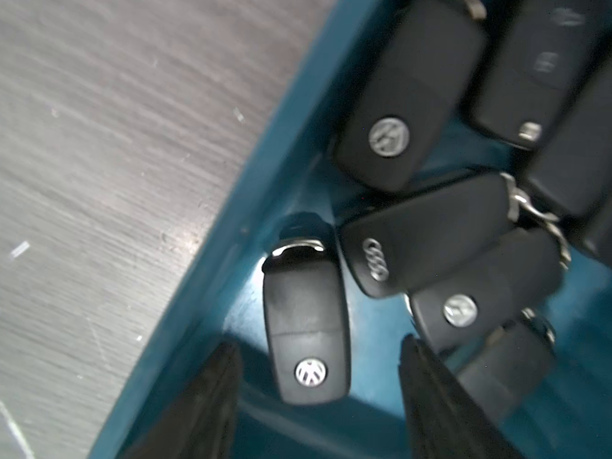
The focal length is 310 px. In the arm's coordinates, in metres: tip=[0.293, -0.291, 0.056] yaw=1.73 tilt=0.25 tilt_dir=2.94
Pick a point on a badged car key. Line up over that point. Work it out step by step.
Badged car key: at (307, 325)
Where the gripper would land: (309, 318)
Gap right in the image ≈ 0.000 m
Gap up in the image ≈ -0.003 m
Image right, in the arm's axes = (cos(yaw), sin(yaw)) = (cos(1.73), sin(1.73)) = (-0.159, 0.987)
Image up, in the arm's axes = (-sin(yaw), cos(yaw)) = (-0.987, -0.159)
Move = gap right × image right + gap up × image up = 0.000 × (-0.159, 0.987) + (-0.003) × (-0.987, -0.159) = (0.003, 0.000) m
New position = tip + move = (0.293, -0.291) + (0.003, 0.000) = (0.296, -0.291) m
Length of the move = √(0.003² + 0.000²) = 0.003 m
Already lined up (within 0.02 m)? 0.003 < 0.02, so yes
